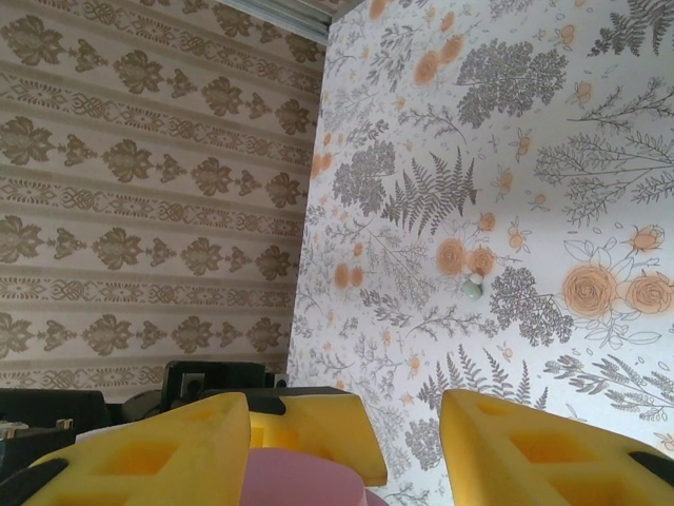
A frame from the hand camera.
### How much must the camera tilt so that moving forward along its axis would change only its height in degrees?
58°.

